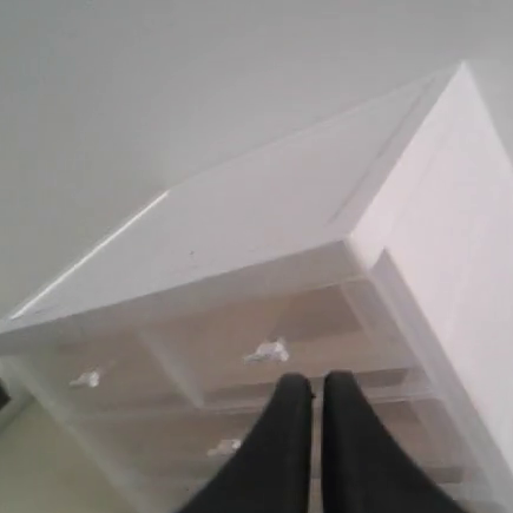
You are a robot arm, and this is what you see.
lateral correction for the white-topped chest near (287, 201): left
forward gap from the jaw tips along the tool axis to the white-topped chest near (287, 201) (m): 0.23
